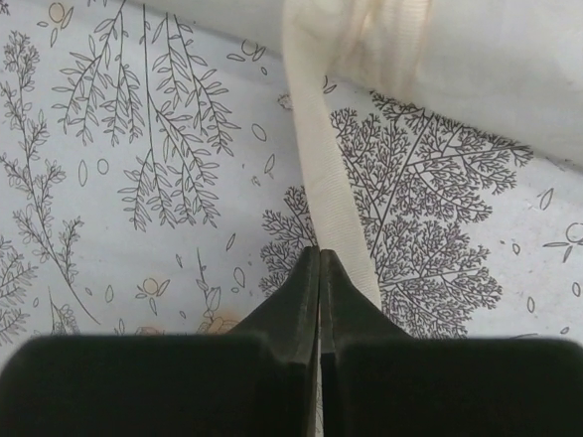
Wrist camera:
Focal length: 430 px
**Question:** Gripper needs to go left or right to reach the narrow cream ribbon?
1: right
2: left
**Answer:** 1

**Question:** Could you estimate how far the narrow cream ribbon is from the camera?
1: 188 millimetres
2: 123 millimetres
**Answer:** 2

